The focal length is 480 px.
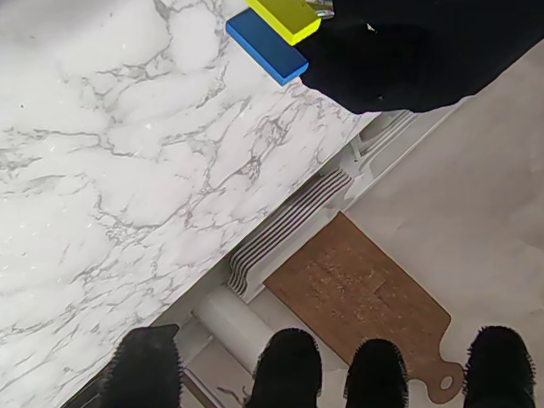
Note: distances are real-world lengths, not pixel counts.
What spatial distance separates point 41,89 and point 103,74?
0.028 m

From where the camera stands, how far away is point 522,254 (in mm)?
704

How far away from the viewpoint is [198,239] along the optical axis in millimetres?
520

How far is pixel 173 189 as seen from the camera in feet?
1.234

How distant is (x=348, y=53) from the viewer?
0.276 m

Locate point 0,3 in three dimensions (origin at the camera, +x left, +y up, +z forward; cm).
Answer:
(8.1, 6.1, 17.1)

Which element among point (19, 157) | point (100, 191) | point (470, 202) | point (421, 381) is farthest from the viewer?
point (470, 202)

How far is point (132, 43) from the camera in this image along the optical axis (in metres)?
0.228

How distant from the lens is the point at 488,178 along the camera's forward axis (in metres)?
0.745

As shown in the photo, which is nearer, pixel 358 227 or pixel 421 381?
pixel 421 381

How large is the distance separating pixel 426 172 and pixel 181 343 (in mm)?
458

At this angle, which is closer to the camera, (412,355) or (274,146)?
(274,146)

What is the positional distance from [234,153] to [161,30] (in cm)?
18.7

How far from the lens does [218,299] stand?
2.348 ft

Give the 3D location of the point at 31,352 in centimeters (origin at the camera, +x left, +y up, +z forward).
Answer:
(18.4, -11.7, 40.5)

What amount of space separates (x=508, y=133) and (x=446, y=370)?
0.408 m

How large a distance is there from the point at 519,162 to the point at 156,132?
657 mm

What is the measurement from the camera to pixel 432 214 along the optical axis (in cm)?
73.8

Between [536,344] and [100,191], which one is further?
[536,344]

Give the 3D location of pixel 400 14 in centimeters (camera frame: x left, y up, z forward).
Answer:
(-6.3, 9.2, 23.3)

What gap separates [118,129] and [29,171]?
1.83 inches

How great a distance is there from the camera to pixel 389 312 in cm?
69.9

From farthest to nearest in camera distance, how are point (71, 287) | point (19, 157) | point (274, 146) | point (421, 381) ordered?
point (421, 381) → point (274, 146) → point (71, 287) → point (19, 157)
